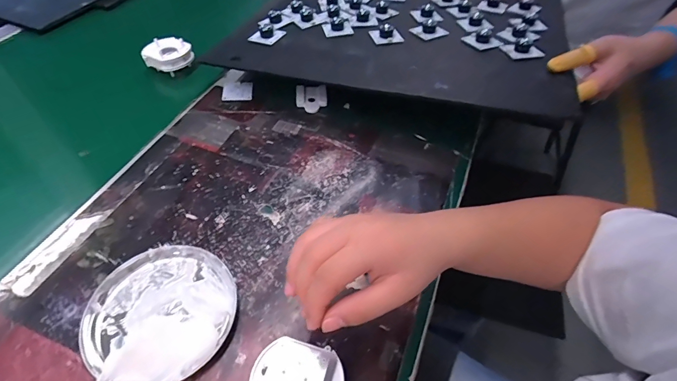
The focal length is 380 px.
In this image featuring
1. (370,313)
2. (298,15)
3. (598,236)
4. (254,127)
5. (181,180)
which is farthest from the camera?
(298,15)

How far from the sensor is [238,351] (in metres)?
0.328

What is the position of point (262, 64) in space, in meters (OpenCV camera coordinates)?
(-0.103, -0.171, 0.511)

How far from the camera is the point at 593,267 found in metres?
0.296

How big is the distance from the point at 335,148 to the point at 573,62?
1.037ft

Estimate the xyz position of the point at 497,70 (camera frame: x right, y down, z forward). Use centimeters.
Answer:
(20.6, -15.6, 48.8)

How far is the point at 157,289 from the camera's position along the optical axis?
36.1 centimetres

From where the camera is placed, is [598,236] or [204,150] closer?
[598,236]

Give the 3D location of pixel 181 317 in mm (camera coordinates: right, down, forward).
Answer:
(-139, 113, 334)

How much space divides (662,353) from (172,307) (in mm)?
367

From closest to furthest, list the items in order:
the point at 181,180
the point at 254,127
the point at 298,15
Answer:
1. the point at 181,180
2. the point at 254,127
3. the point at 298,15

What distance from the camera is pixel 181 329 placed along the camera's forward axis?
327 millimetres

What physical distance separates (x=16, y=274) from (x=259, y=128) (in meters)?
0.302

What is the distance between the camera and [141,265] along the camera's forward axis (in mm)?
374

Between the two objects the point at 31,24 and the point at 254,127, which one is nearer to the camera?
the point at 254,127

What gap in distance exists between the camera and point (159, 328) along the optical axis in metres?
0.323

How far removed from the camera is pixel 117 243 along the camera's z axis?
39.2 centimetres

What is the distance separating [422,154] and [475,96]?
96mm

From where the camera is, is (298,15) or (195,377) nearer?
(195,377)

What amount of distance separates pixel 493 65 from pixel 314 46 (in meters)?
0.248

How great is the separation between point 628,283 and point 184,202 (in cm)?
41.6

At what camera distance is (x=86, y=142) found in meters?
0.816

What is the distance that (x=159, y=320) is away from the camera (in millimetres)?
328
